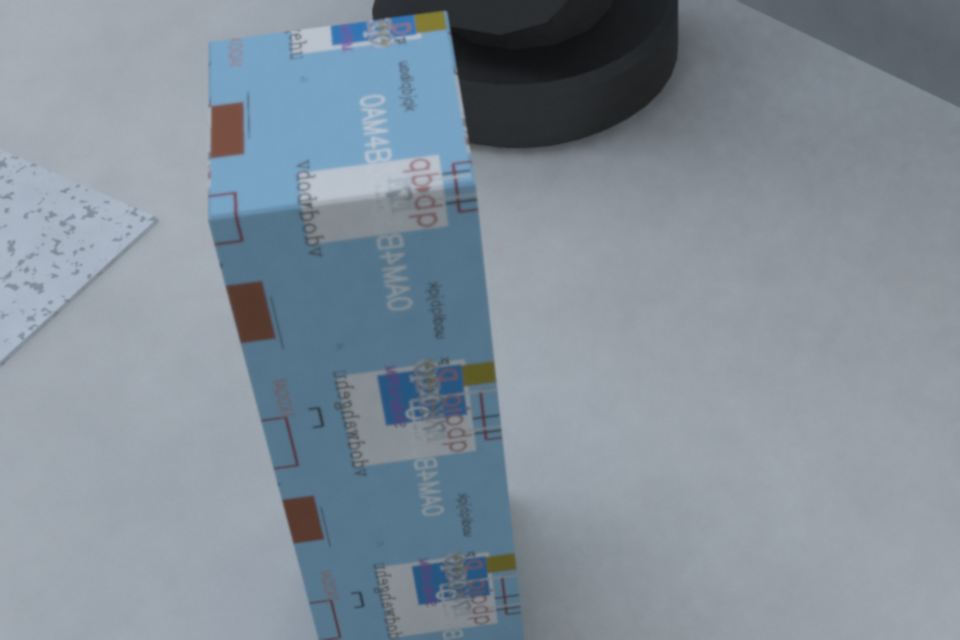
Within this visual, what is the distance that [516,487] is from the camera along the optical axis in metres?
0.604

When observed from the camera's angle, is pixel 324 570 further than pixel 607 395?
No

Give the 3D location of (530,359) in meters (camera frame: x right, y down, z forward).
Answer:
(0.019, 0.015, 0.646)

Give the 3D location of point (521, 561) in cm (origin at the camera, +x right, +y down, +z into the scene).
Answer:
(1.4, 8.4, 58.1)

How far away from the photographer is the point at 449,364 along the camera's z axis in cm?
44.7

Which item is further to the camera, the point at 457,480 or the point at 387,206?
the point at 457,480

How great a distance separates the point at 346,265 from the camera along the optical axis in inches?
16.42

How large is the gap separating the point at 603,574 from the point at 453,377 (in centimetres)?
15.1

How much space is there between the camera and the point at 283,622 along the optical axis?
0.571 m

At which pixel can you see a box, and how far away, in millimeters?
(367,322), 432 millimeters

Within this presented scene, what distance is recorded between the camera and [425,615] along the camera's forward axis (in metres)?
0.528

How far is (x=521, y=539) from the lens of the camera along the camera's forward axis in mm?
587

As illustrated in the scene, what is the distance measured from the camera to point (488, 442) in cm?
47.1

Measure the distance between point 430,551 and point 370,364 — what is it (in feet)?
0.280

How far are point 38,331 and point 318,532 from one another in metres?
0.234

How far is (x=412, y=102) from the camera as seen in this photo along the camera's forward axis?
1.396ft

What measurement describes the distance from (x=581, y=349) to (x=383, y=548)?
172 millimetres

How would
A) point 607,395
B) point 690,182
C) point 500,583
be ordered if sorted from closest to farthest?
point 500,583
point 607,395
point 690,182
